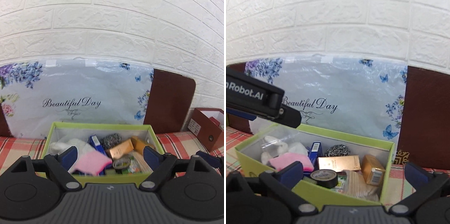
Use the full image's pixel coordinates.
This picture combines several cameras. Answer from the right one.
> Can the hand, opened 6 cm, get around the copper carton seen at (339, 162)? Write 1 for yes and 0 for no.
1
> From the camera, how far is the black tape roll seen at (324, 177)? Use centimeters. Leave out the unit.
23.0
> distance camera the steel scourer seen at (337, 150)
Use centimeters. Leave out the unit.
32.0
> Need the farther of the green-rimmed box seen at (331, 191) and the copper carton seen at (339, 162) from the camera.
copper carton
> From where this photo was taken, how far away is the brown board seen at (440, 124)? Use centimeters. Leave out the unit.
33.7
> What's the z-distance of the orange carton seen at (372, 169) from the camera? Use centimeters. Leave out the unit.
25.0
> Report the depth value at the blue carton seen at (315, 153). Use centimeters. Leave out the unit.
30.6
